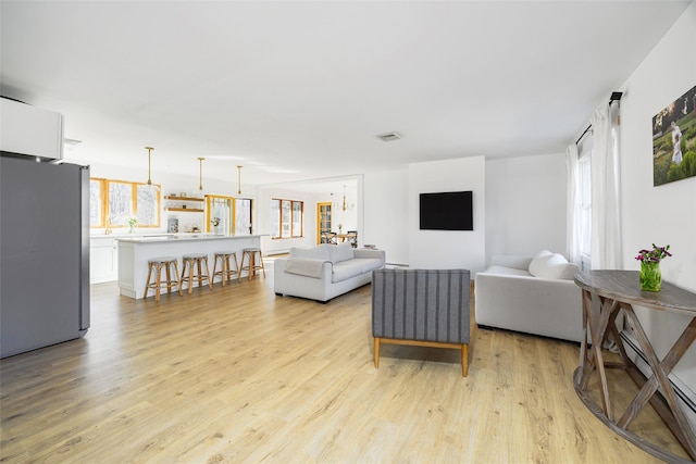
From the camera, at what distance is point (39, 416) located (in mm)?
1817

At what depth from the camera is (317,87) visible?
9.16 ft

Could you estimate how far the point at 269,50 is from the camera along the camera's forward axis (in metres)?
2.19

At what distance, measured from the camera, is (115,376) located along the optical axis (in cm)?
229

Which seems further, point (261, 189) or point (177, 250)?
point (261, 189)

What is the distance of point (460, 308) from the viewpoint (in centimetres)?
227

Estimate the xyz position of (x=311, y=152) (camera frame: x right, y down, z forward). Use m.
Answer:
(-0.68, -1.47, 5.39)

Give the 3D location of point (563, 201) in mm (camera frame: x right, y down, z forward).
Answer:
(4062, -573, 5465)

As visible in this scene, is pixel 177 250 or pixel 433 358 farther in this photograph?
pixel 177 250

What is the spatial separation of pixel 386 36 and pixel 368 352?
8.53 feet

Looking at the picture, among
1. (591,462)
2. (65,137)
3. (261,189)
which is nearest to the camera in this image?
(591,462)

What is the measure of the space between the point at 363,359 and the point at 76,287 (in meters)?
3.04

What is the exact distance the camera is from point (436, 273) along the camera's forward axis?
90.0 inches

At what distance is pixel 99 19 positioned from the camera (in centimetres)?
186

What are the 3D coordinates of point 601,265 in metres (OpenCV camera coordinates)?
(2.54, 0.34, 2.91)

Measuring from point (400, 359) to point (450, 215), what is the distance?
3.91 metres

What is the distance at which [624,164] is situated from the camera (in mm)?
2699

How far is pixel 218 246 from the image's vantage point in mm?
5898

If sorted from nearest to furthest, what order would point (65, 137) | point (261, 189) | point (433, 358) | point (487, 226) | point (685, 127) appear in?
1. point (685, 127)
2. point (433, 358)
3. point (65, 137)
4. point (487, 226)
5. point (261, 189)

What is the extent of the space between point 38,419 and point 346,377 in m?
1.96

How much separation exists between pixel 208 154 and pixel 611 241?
20.0 feet

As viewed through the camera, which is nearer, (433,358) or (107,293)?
(433,358)

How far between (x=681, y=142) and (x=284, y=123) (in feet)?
11.9
